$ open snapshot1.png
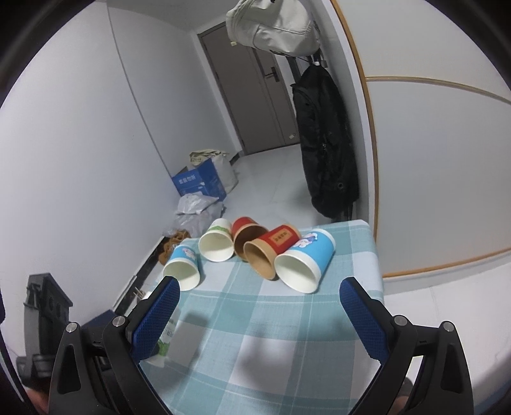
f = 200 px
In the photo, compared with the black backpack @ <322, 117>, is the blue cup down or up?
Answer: Down.
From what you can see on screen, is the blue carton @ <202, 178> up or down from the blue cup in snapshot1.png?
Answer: Up.
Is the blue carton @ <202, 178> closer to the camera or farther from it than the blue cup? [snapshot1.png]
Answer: Farther.
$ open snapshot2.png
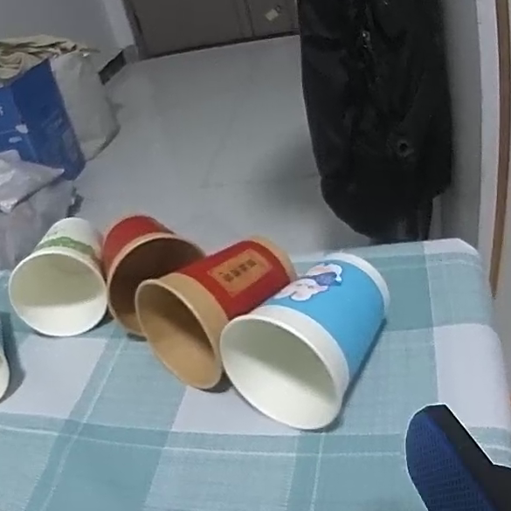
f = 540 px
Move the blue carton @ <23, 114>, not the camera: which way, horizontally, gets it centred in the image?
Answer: Right.
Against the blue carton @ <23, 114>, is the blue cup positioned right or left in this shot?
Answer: Right.
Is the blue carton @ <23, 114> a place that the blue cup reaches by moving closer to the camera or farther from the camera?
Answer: Farther.
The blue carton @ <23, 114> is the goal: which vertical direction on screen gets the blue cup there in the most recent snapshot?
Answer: Up.
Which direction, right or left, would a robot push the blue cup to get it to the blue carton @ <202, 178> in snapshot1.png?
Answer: Left.
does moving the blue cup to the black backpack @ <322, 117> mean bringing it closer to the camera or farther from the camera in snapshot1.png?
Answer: Farther.
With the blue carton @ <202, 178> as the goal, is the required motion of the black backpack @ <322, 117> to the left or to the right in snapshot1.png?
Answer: Left.
